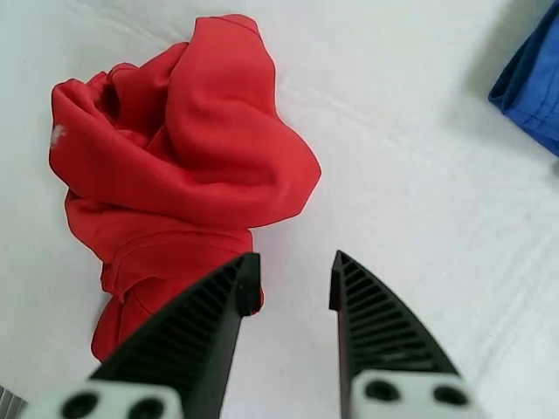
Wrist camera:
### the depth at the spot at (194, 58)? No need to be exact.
20 cm

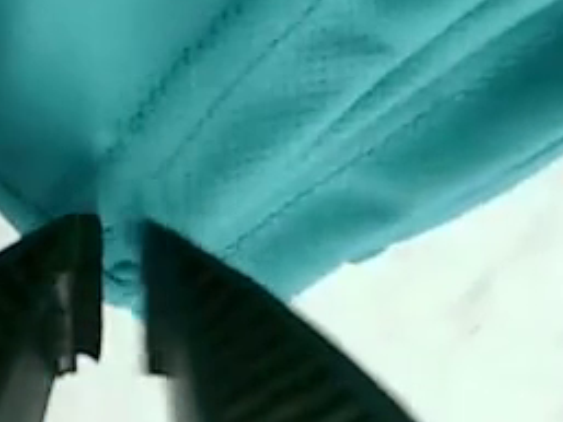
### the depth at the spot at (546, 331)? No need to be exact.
19 cm

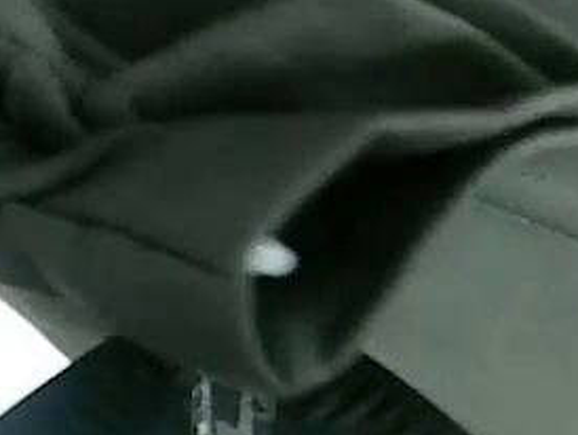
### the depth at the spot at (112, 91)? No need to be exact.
13 cm

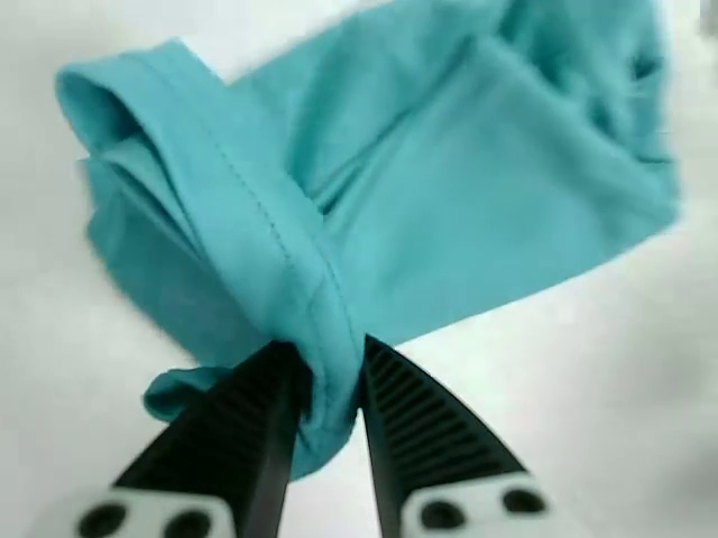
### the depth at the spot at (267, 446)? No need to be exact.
9 cm

